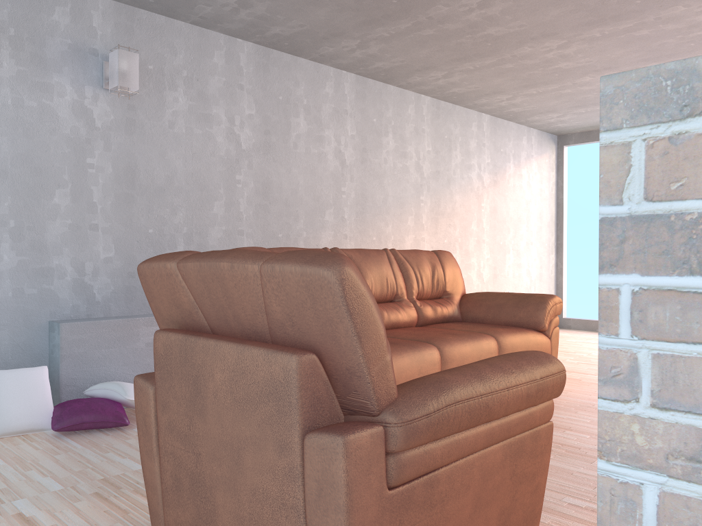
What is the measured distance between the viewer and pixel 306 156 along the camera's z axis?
15.8 feet

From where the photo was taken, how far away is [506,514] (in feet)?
5.46

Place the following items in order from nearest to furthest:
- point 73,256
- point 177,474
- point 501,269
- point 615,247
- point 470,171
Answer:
point 615,247
point 177,474
point 73,256
point 470,171
point 501,269

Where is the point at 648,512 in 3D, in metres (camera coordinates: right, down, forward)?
(0.24, 0.20, 0.49)

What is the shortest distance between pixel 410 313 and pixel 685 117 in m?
3.50

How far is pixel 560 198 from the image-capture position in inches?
306

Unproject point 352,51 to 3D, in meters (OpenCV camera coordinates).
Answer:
(0.01, -1.61, 4.63)

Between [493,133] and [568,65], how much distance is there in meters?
1.81

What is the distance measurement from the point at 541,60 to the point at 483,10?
1.18 meters

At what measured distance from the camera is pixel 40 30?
3.42 m

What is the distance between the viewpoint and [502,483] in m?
1.62

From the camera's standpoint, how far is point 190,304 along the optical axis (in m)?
1.62

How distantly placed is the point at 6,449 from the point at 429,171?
428 centimetres

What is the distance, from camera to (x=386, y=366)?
1.29 m

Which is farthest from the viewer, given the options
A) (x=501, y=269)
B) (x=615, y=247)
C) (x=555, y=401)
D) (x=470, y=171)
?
(x=501, y=269)

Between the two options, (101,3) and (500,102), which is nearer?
(101,3)

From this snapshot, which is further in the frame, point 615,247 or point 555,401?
point 555,401

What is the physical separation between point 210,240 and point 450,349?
1.89m

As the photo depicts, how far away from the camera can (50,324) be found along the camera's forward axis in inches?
136

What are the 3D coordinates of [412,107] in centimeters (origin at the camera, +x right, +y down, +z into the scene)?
(58, -147, 574)

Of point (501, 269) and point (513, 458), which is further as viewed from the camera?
point (501, 269)

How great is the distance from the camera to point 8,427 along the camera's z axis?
9.87 feet

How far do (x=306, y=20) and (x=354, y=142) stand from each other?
53.1 inches
